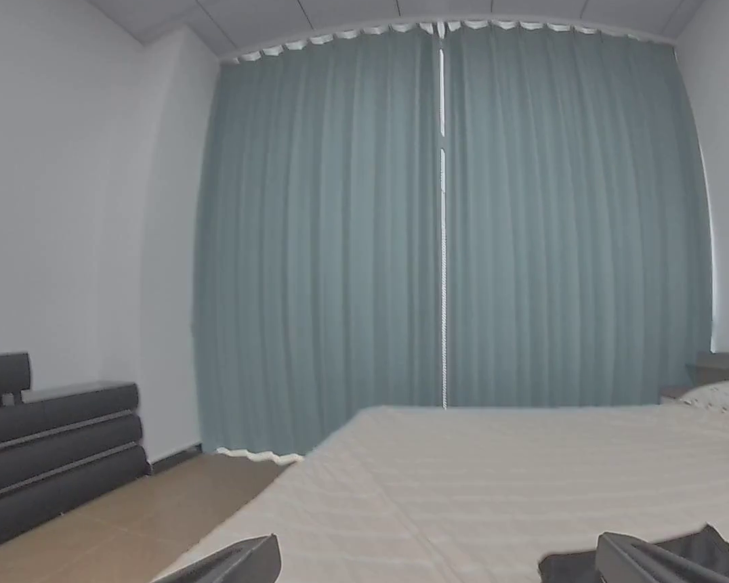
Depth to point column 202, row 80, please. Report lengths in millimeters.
2392 mm
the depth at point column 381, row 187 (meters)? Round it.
2.10 m
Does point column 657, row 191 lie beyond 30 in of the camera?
yes
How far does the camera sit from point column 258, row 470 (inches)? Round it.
74 in
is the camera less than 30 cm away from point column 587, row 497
no
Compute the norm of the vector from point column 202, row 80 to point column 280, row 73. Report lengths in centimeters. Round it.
57 cm
